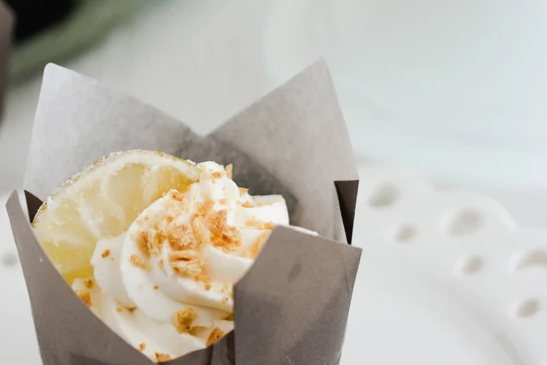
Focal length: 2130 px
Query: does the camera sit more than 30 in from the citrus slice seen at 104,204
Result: no
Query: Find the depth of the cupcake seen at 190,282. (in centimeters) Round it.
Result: 44 cm
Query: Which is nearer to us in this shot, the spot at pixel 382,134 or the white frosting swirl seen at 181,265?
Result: the white frosting swirl seen at 181,265
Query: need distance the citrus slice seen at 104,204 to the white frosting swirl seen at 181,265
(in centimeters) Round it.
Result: 3 cm
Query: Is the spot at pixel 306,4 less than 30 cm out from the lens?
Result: no
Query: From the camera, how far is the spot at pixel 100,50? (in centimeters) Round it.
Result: 63 cm
